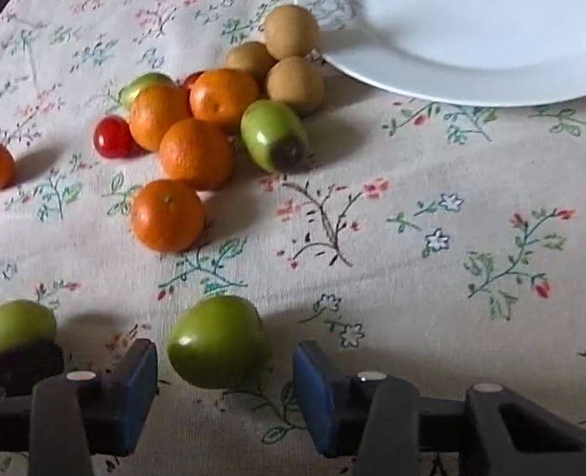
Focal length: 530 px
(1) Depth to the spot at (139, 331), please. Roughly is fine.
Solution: 20 cm.
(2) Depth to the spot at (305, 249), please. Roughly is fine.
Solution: 21 cm.
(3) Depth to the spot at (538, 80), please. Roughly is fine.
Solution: 21 cm.
